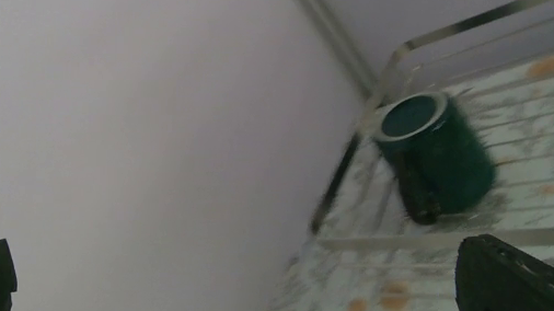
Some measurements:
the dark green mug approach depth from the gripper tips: 0.283 m
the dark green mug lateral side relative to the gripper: right
